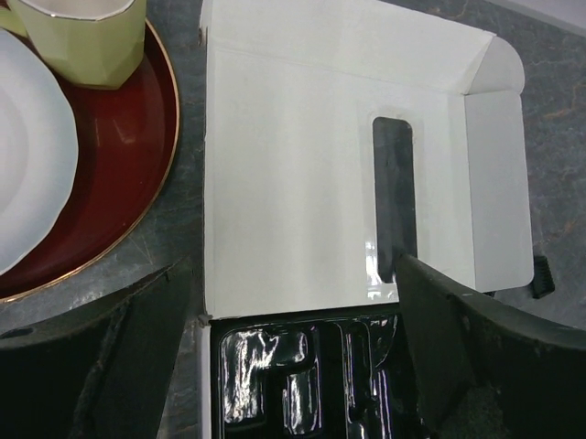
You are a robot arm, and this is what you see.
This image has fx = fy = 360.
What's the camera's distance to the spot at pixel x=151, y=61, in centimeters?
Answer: The depth is 31.8 centimeters.
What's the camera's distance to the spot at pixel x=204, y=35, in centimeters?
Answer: The depth is 26.9 centimeters.
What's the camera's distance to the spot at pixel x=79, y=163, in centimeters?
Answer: The depth is 29.2 centimeters.
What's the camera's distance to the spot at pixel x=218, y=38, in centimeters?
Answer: The depth is 27.4 centimeters.
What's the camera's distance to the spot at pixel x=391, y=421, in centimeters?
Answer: The depth is 31.3 centimeters.
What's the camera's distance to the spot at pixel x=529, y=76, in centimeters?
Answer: The depth is 53.6 centimeters.
